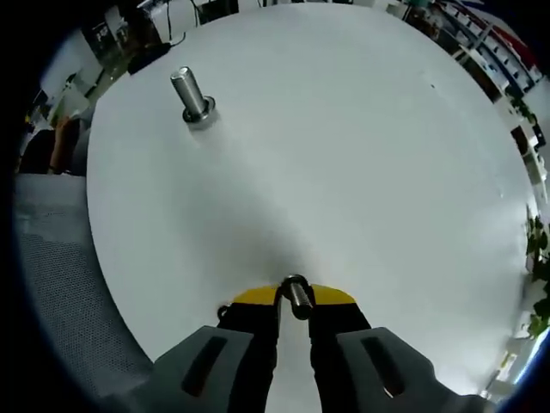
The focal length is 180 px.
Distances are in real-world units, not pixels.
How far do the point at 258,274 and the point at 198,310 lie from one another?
2.46 inches

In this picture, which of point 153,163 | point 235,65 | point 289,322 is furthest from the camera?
point 235,65

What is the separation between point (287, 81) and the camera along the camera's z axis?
17.2 cm

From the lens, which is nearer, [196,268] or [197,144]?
[196,268]

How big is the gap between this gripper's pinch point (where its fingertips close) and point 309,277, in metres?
0.006

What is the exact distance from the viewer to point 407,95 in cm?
18.1

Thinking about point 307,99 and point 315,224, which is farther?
point 307,99

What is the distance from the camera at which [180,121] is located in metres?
0.156

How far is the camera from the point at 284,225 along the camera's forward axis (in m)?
0.135

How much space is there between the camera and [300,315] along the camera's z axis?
0.075 metres

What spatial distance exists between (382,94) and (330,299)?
0.765 ft

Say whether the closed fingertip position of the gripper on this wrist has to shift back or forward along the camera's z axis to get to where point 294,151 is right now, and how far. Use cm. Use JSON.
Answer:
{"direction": "forward", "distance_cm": 2.2}

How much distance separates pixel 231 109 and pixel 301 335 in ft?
0.701

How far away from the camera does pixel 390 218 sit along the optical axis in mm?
139

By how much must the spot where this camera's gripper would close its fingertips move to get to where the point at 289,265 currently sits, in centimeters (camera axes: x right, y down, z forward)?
(-1.0, -1.2, 0.1)

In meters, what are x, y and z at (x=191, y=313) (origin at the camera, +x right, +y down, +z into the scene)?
(-0.080, 0.089, 0.116)

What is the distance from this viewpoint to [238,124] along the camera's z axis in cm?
15.5

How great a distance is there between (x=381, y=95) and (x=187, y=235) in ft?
0.848

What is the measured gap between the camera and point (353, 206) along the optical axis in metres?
0.140

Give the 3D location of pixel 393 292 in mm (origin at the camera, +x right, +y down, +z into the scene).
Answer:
(91, 75, 124)

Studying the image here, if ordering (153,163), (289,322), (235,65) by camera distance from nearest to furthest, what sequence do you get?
(289,322)
(153,163)
(235,65)

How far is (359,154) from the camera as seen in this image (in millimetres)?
152

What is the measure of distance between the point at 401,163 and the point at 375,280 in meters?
0.114

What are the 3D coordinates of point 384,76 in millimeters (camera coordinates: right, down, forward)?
(142, -190, 188)

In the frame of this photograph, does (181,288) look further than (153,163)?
No

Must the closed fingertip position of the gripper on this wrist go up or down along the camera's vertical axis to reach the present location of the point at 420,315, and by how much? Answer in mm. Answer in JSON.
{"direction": "down", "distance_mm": 53}

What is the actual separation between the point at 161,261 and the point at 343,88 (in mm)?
259
